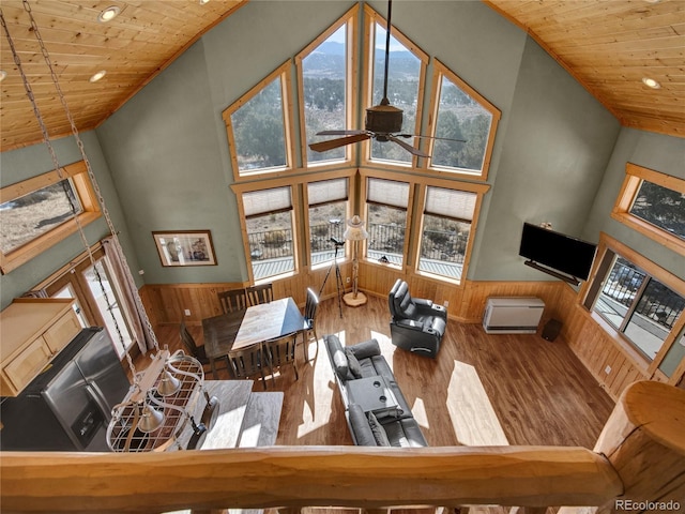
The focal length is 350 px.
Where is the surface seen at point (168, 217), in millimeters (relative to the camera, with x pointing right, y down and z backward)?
(-2868, -644, -5727)

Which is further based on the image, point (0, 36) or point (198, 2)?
point (198, 2)

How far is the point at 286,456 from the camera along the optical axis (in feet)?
2.25

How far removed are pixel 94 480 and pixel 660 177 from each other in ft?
20.1

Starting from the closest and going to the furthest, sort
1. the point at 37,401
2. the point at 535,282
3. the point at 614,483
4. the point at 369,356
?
the point at 614,483 < the point at 37,401 < the point at 369,356 < the point at 535,282

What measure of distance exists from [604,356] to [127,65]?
7.57 metres

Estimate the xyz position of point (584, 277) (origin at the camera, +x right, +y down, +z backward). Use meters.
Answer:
(3.52, 0.30, -5.05)

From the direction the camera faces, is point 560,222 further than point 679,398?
Yes

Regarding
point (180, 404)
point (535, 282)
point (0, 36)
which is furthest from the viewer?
point (535, 282)

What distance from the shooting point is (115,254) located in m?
5.25

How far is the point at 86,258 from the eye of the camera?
15.5 ft

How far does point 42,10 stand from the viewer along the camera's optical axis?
2352 millimetres

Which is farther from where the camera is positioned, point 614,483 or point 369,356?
point 369,356

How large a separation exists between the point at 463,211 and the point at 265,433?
457cm

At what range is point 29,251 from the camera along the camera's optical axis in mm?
3928

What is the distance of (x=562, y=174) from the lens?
547 centimetres

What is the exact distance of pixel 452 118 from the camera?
5.57 metres

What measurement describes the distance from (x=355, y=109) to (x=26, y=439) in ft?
20.1

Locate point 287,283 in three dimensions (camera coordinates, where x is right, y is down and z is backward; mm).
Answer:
(-1058, 503, -6664)

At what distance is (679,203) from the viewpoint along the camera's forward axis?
14.3ft

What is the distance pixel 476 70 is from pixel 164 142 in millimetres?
4712

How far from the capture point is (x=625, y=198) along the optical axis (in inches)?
201

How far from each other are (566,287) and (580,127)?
8.74 ft
